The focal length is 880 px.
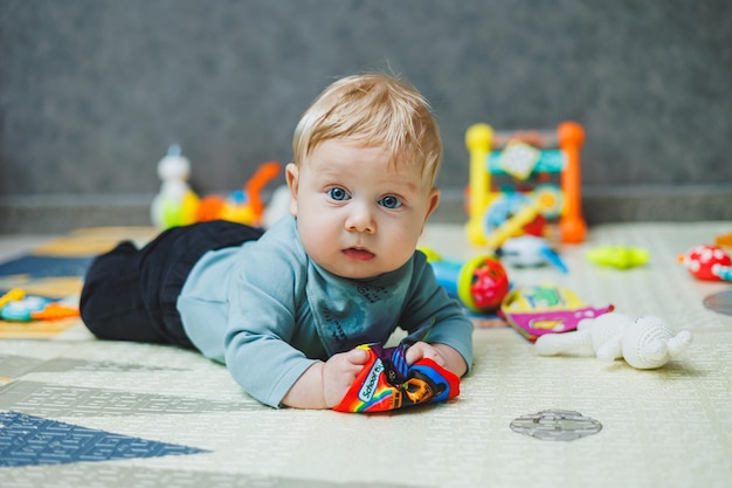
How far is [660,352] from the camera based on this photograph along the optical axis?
40.6 inches

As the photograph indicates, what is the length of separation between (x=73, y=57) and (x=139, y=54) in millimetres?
169

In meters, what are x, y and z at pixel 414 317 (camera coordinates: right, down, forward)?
(0.06, 0.09, 1.12)

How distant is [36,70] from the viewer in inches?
86.2

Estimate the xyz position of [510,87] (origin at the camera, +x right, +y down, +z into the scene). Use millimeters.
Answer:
(344, -373, 2092)

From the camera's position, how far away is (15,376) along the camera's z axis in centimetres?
111

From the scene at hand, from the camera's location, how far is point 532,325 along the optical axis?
124cm

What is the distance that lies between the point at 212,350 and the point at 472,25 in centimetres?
122

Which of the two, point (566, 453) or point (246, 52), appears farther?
point (246, 52)

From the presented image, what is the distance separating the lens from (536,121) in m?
2.10

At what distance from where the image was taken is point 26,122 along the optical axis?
87.4 inches

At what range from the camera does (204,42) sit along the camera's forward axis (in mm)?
2154

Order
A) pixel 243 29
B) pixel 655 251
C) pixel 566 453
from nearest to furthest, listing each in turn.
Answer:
pixel 566 453, pixel 655 251, pixel 243 29

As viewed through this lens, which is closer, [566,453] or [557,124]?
[566,453]

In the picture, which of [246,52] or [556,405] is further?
[246,52]

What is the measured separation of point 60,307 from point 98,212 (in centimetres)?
88

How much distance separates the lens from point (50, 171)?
225 centimetres

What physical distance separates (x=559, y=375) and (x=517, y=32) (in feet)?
3.94

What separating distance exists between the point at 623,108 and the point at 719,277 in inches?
27.6

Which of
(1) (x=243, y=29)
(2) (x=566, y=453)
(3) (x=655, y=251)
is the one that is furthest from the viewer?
(1) (x=243, y=29)

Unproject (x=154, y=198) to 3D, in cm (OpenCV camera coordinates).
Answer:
(-53, -12, 223)

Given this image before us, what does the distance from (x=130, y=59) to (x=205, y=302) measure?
1.21 meters

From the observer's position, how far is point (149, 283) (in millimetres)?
1233
